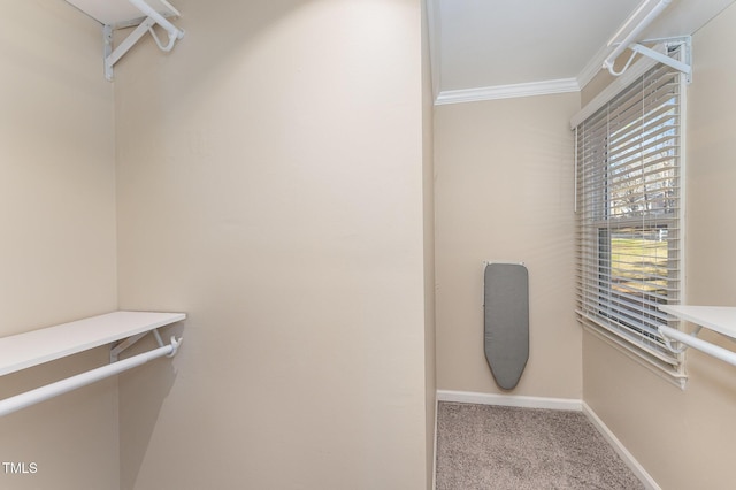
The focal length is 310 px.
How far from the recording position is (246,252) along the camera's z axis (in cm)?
129

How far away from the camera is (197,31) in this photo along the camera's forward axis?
1.33m

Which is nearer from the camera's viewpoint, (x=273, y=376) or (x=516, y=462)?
(x=273, y=376)

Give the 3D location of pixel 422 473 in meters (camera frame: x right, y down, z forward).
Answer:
(0.20, 0.84, 1.13)

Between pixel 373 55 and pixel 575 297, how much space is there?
90.2 inches

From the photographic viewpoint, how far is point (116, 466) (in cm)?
141

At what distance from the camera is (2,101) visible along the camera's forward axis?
107cm

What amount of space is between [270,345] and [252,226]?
0.50m

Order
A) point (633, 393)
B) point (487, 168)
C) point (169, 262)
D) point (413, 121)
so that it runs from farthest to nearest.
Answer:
point (487, 168) → point (633, 393) → point (169, 262) → point (413, 121)

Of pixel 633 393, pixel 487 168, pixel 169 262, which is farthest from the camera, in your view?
pixel 487 168

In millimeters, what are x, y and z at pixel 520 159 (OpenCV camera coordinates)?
(1211, -681, 2443)

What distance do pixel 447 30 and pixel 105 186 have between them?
1.97m

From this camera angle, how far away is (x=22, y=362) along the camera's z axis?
2.72 ft

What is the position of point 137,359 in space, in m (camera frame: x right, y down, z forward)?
(-0.87, 0.43, 1.17)

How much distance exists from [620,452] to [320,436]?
6.23ft

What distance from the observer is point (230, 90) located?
1296 mm

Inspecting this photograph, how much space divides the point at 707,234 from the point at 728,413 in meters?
0.71

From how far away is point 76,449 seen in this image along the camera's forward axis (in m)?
1.27

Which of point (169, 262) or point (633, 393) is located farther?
point (633, 393)

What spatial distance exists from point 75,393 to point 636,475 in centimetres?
282

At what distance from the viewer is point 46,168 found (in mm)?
1193

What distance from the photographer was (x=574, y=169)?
2.36 meters

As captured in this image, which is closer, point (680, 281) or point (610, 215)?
point (680, 281)
